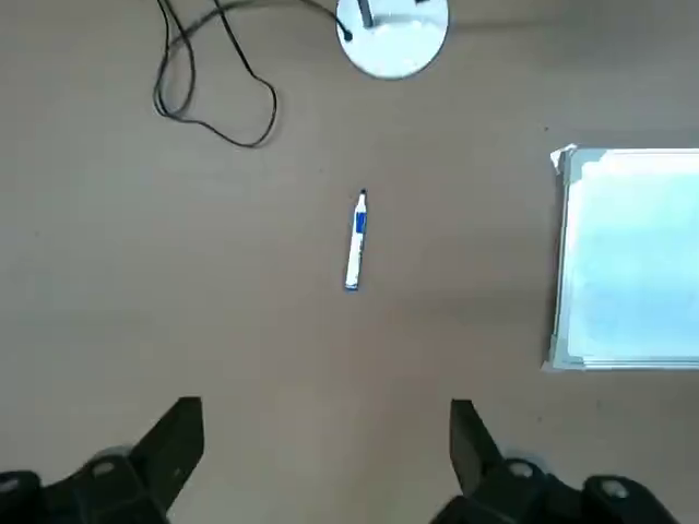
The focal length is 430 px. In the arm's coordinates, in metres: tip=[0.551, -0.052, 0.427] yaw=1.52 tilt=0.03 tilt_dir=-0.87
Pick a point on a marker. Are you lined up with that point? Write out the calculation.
Marker: at (355, 241)
Going straight down, the gripper lands at: (357, 259)
Error right in the image: about -0.002 m
Error up in the image: about 0.024 m
Image right, in the arm's axes = (cos(yaw), sin(yaw)) = (cos(1.52), sin(1.52)) = (0.051, 0.999)
Image up, in the arm's axes = (-sin(yaw), cos(yaw)) = (-0.999, 0.051)
Move = error right * image right + error up * image up = -0.002 * (0.051, 0.999) + 0.024 * (-0.999, 0.051) = (-0.024, -0.001) m
New position = tip + move = (0.551, -0.052) + (-0.024, -0.001) = (0.527, -0.053) m
Distance to move = sqrt((-0.024)^2 + (-0.001)^2) = 0.024 m
Lined up (within 0.02 m)? 0.024 >= 0.02, so no
